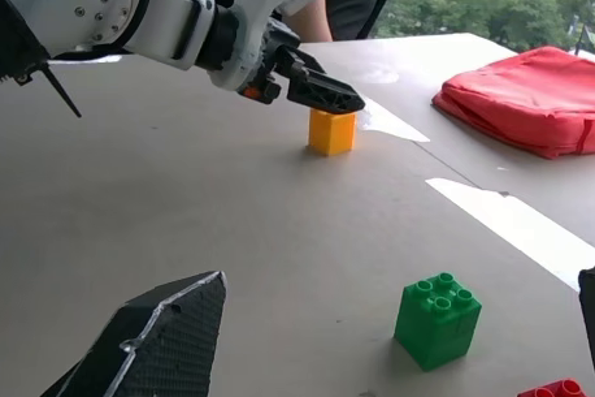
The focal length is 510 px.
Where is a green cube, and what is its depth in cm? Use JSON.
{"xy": [438, 320], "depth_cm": 25.6}
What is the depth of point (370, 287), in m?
0.320
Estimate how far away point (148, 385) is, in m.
0.068
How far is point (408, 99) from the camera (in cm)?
61.0
